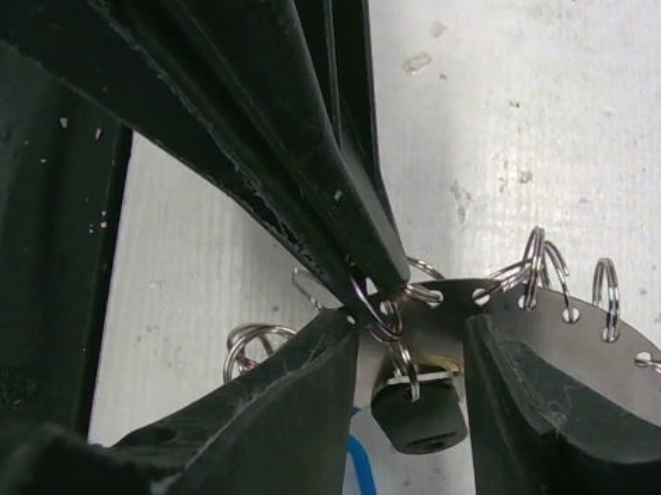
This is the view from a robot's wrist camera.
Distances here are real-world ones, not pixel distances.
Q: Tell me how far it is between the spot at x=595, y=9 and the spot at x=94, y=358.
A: approx 23 cm
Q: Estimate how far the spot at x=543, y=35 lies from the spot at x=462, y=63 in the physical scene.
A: Looks like 4 cm.
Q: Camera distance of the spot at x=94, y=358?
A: The depth is 23 cm.
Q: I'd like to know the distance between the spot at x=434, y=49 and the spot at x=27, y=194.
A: Roughly 17 cm in a straight line.
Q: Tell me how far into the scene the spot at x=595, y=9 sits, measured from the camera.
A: Approximately 23 cm.
